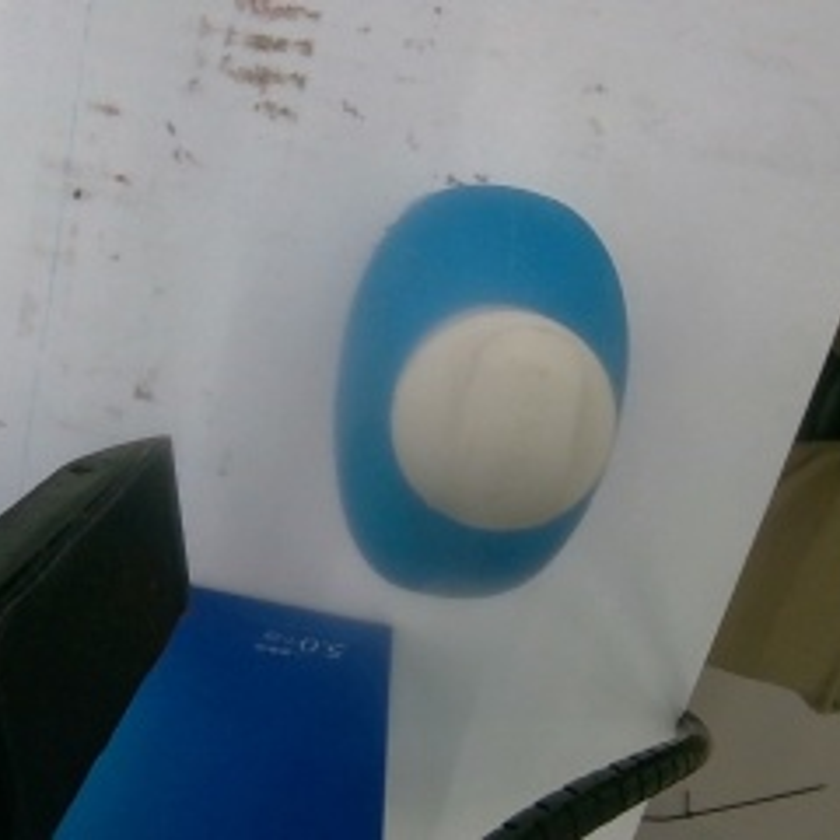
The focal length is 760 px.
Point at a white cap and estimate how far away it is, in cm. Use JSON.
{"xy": [505, 418], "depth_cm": 9.9}
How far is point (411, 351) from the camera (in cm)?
10.9
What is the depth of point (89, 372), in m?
0.29
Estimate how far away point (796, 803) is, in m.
1.17
